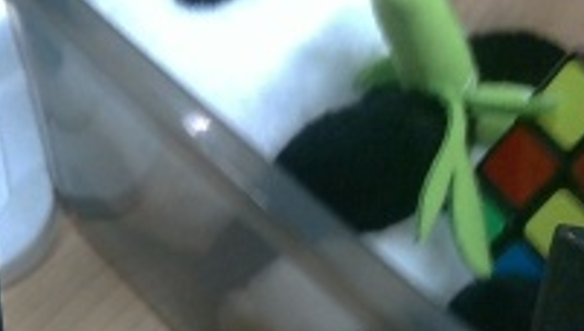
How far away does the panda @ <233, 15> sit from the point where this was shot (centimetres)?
Approx. 18.1 cm.
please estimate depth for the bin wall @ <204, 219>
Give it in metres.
Approx. 0.171 m.
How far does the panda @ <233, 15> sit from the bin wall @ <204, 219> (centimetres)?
Approx. 5.8 cm.
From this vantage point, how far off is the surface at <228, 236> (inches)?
Approx. 6.6 in.
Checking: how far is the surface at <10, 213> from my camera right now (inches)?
Approx. 9.4 in.
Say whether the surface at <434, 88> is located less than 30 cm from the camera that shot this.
Yes.
